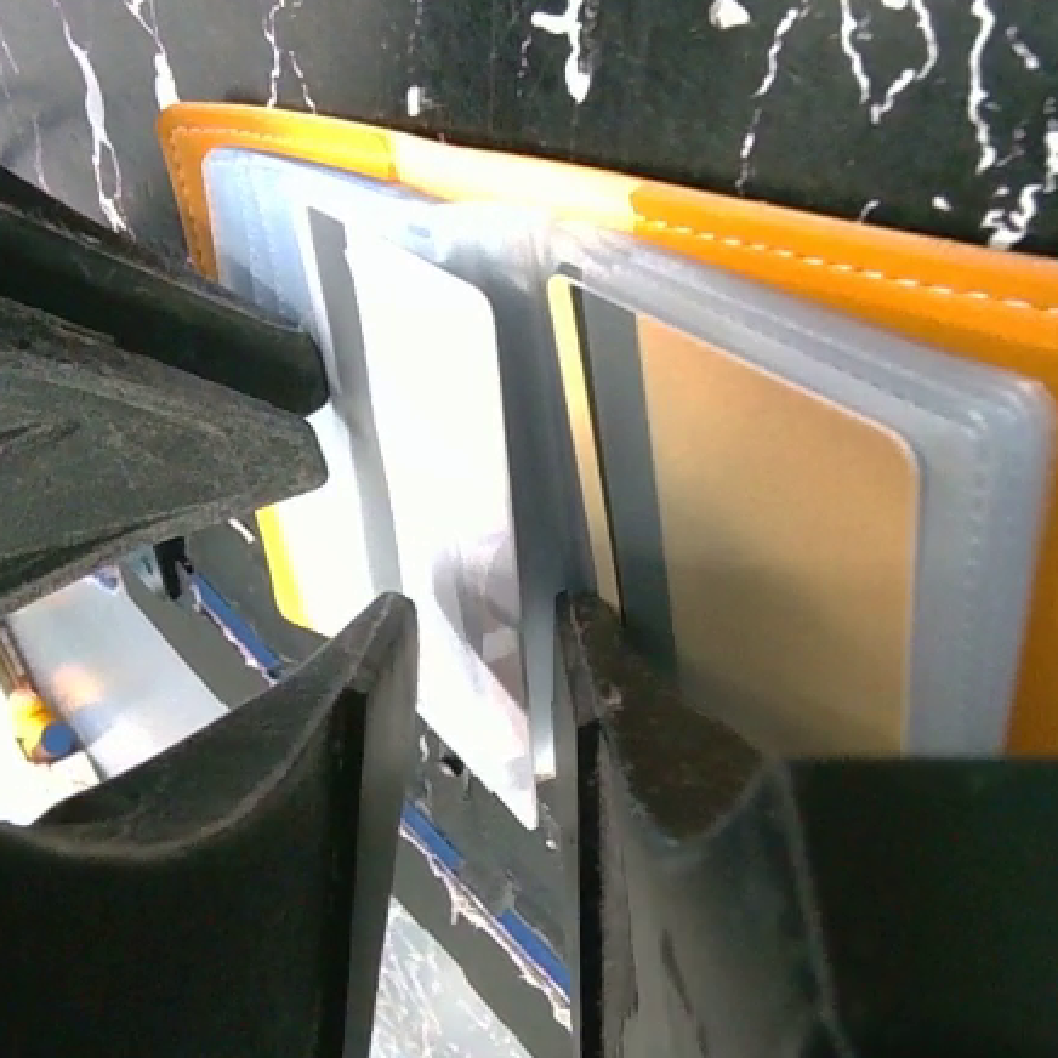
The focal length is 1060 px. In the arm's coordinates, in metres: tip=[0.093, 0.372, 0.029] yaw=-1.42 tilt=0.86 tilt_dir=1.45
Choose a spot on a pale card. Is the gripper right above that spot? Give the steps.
Pale card: at (440, 430)
Going straight down, the gripper lands at: (488, 606)
Error right in the picture ~ -0.012 m
Error up in the picture ~ 0.024 m
Picture right, in the arm's axes = (cos(yaw), sin(yaw)) = (cos(-1.42), sin(-1.42)) = (0.150, -0.989)
Picture up, in the arm's axes = (-sin(yaw), cos(yaw)) = (0.989, 0.150)
Move = error right * picture right + error up * picture up = -0.012 * (0.150, -0.989) + 0.024 * (0.989, 0.150) = (0.022, 0.015) m
New position = tip + move = (0.093, 0.372) + (0.022, 0.015) = (0.115, 0.387) m
Distance to move = sqrt(0.022**2 + 0.015**2) = 0.027 m
Lined up (within 0.02 m)? 0.027 >= 0.02, so no
